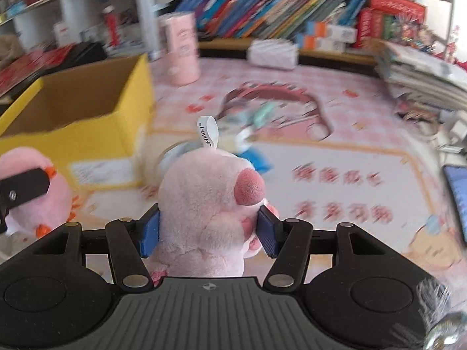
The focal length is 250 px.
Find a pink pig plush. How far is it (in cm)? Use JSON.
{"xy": [212, 192], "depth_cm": 11.6}
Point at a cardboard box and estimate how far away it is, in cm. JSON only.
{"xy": [99, 144], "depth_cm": 27.4}
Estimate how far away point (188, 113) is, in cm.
46.6
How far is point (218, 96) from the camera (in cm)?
50.8
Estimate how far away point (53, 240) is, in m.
0.07
